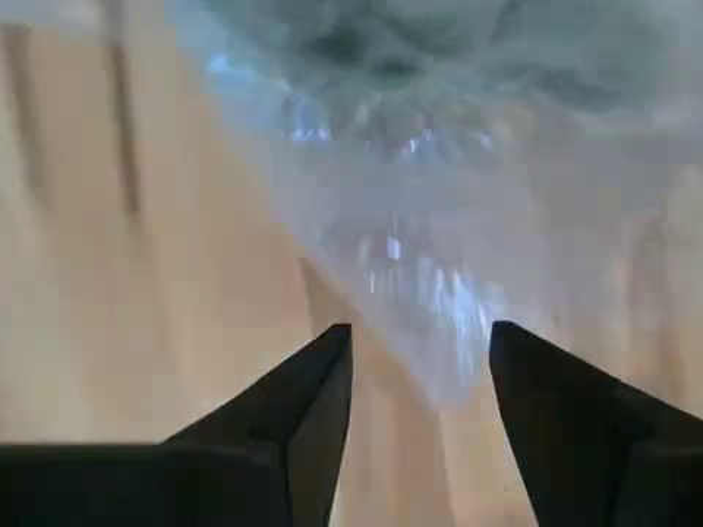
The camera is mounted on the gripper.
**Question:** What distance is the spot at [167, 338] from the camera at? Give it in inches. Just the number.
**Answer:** 7.0

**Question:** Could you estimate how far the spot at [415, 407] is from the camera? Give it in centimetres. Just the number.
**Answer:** 18.6

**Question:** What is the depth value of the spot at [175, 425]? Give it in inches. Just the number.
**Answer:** 7.1

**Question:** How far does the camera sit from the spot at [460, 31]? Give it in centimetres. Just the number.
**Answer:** 17.0

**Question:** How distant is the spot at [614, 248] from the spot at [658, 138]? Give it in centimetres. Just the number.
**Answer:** 4.7

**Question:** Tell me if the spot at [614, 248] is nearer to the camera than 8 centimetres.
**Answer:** No

